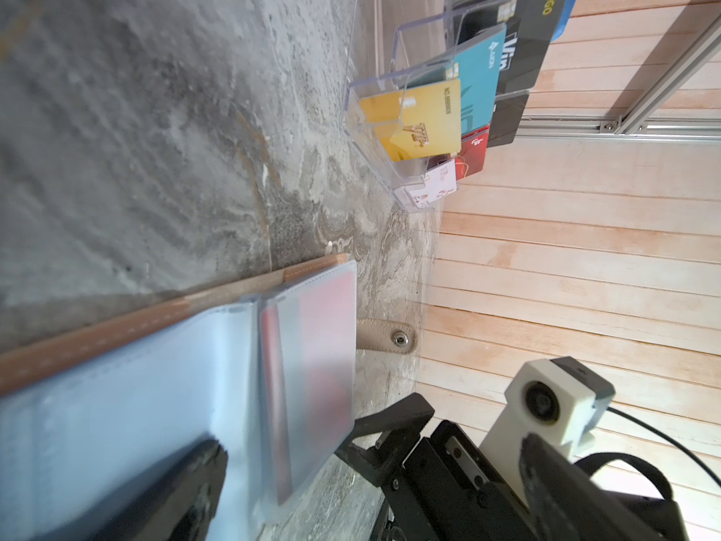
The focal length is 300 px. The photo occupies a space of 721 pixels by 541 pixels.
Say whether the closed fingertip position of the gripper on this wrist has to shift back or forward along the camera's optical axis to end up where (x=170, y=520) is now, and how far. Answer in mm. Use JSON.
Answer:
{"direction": "back", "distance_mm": 23}

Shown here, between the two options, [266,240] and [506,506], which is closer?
[266,240]

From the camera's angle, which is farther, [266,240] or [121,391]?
[266,240]

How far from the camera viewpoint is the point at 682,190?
670 millimetres

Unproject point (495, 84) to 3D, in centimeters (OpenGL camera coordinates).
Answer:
(8.2, 10.6, -18.6)

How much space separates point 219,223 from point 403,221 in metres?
0.262

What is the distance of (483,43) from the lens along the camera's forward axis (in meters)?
0.150

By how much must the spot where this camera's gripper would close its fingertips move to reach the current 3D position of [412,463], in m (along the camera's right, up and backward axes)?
(0.037, -0.078, -0.123)

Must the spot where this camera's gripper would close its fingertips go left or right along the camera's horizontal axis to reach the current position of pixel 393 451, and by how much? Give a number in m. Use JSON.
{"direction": "right", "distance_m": 0.021}

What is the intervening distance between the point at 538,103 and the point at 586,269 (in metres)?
0.385

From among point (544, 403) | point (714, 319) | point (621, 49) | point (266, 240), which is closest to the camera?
point (266, 240)

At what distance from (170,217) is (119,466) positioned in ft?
0.177

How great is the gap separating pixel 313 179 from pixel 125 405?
0.342 feet

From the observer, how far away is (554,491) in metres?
0.073

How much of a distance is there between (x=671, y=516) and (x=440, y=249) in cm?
68.2

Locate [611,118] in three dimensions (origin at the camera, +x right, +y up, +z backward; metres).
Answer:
(0.575, 0.325, -0.688)

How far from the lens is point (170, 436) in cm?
7.8

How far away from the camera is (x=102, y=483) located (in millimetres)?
63

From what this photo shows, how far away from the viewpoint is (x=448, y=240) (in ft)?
2.699

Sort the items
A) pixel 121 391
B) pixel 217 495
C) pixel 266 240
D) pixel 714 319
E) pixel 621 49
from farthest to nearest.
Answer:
1. pixel 714 319
2. pixel 621 49
3. pixel 266 240
4. pixel 217 495
5. pixel 121 391

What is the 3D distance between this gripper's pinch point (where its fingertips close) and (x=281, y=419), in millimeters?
39

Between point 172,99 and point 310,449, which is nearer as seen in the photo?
point 172,99

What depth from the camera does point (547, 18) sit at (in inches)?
6.37

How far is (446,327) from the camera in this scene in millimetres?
814

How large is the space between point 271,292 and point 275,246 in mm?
19

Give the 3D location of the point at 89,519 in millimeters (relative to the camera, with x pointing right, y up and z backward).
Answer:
(-55, -47, -62)

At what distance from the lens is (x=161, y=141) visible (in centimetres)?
7.4
